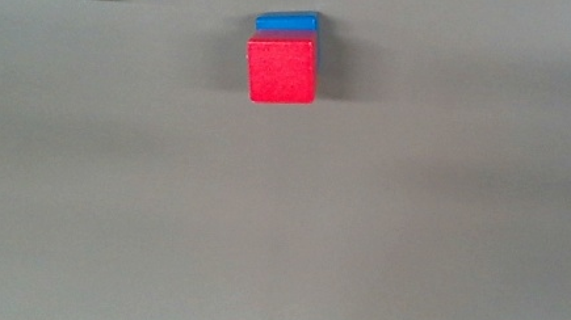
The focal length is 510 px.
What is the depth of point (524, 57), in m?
0.468
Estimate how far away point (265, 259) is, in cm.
56.7
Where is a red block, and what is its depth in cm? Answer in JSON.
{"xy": [282, 55], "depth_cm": 38.6}
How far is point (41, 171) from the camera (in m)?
0.535
